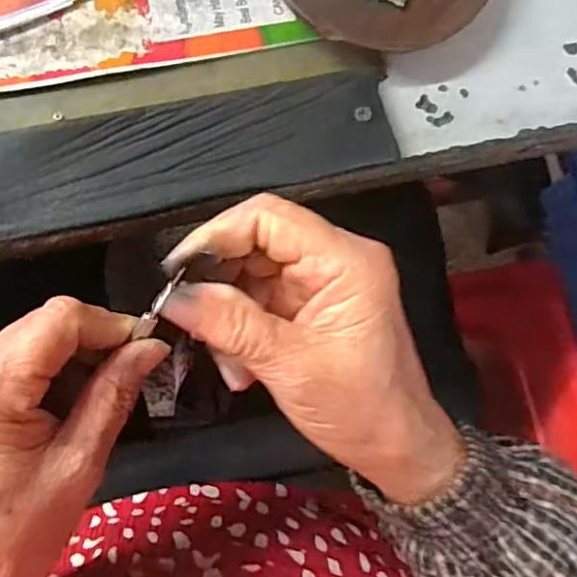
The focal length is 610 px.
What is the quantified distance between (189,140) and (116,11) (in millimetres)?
81

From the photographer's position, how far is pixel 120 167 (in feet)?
0.873

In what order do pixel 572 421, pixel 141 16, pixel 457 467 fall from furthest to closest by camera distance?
pixel 572 421, pixel 141 16, pixel 457 467

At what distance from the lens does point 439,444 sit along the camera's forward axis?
0.242 m

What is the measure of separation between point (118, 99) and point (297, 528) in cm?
23.8

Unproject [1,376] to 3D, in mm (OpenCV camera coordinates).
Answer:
(-95, 29, 192)

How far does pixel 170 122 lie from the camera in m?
0.271

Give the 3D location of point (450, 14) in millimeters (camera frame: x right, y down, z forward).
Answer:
(77, -136, 306)

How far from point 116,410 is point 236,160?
125 mm

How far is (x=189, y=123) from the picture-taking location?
0.273 meters

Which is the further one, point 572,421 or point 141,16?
point 572,421

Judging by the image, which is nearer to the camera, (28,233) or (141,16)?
(28,233)

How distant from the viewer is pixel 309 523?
34.5cm

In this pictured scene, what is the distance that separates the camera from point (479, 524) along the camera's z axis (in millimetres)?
253

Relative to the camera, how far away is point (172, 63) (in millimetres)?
285

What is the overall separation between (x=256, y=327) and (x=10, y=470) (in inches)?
3.73

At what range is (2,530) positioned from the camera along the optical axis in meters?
0.197

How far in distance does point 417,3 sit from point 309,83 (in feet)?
0.237

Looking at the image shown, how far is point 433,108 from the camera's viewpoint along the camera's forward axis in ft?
1.016

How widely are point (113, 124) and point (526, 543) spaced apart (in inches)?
9.22

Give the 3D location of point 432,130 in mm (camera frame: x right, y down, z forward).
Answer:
(67, -78, 307)

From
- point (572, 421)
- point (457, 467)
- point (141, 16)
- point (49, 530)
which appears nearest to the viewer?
point (49, 530)
